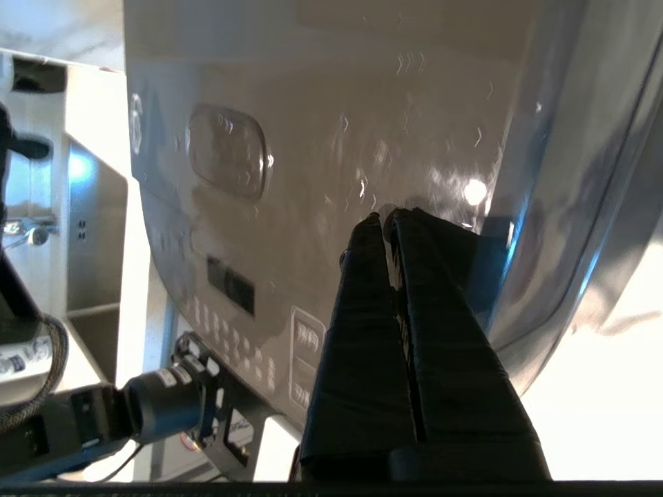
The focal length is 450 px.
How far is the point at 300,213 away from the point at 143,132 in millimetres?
133

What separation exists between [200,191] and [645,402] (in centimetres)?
26.3

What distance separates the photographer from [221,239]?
20.8 centimetres

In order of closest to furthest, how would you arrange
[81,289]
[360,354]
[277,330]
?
[360,354] → [277,330] → [81,289]

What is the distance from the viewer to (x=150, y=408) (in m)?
0.548

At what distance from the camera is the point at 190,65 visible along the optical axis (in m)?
0.200

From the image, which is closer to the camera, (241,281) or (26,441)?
(241,281)

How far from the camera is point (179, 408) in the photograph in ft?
1.874

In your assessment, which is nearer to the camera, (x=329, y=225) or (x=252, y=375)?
(x=329, y=225)

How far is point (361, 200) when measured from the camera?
13.8 centimetres

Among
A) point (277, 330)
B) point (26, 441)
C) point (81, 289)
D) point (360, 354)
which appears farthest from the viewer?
point (81, 289)

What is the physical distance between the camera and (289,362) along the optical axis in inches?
7.25

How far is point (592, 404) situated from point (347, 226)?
0.215 metres

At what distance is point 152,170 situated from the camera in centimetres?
24.7

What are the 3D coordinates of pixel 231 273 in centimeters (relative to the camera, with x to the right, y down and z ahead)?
(-4.5, 1.1, 20.6)

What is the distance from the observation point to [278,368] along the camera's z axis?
0.192m

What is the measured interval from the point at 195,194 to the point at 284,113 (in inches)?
3.12

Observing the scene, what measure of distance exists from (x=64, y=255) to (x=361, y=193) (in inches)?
49.66

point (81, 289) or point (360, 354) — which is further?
point (81, 289)

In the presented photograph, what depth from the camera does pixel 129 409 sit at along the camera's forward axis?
0.552m

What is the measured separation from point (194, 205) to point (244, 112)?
2.46 inches

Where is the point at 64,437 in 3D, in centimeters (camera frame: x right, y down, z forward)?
(-27.6, 19.6, 47.8)

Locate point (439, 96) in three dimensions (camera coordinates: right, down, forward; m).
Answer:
(0.028, -0.039, 0.112)
